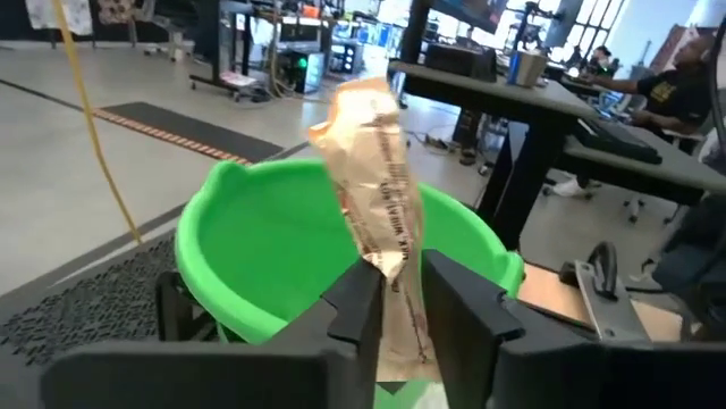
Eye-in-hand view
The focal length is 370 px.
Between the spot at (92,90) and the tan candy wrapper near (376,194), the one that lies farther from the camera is the spot at (92,90).
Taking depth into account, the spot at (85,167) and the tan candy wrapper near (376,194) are 2.63 m apart.
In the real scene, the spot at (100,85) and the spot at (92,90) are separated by 0.14 m, point to point.
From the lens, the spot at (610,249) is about 0.41 m away.
